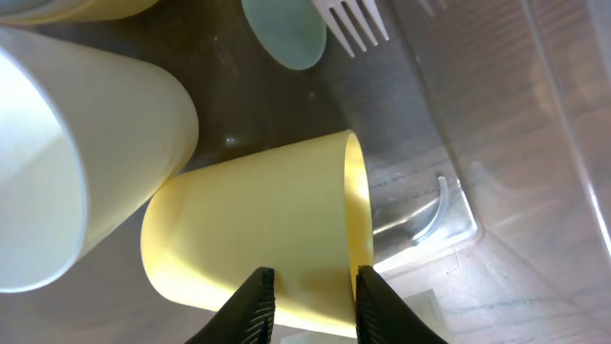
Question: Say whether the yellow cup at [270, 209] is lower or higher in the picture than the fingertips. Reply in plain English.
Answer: In the picture, the yellow cup at [270, 209] appears higher than the fingertips.

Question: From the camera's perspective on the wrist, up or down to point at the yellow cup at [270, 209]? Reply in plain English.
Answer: In image space, the end effector points at the yellow cup at [270, 209] after moving up.

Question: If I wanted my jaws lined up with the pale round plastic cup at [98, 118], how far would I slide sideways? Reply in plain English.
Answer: Measured sideways from the fingers, the position of the pale round plastic cup at [98, 118] is 0.050 m left.

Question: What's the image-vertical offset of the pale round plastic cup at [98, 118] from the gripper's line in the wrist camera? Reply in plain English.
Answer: The gripper-frame vertical offset from the gripper line to the pale round plastic cup at [98, 118] comes out to 0.051 m up.

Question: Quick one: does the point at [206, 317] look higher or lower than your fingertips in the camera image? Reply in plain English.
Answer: The point at [206, 317] is lower in the camera image.

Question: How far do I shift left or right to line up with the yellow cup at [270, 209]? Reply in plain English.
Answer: Seen from the wrist camera, the yellow cup at [270, 209] is offset from the fingertips by 0.010 m left.

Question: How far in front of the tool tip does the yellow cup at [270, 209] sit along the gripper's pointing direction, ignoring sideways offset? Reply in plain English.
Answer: Moving straight along its axis, the tool tip reaches the level of the yellow cup at [270, 209] after 0.005 m.

